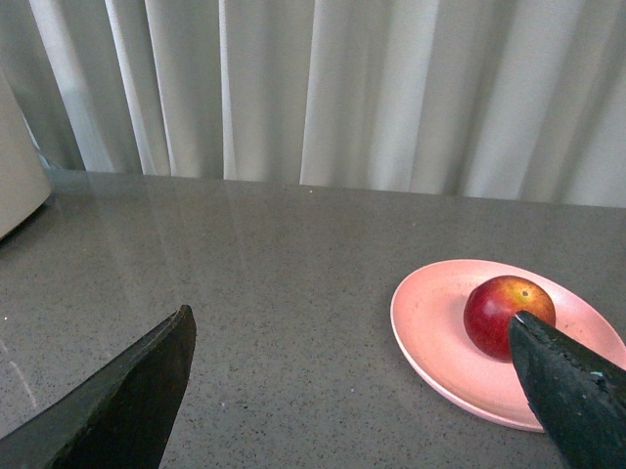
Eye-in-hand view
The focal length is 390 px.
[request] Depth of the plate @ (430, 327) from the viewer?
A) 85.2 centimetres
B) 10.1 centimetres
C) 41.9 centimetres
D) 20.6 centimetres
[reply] C) 41.9 centimetres
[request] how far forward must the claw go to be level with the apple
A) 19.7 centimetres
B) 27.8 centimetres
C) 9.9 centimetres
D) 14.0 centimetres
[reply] A) 19.7 centimetres
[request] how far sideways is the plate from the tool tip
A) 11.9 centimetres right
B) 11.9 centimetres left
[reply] A) 11.9 centimetres right
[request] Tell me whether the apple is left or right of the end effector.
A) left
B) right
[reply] B) right
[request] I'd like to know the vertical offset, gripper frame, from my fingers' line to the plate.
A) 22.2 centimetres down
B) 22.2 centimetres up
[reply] A) 22.2 centimetres down
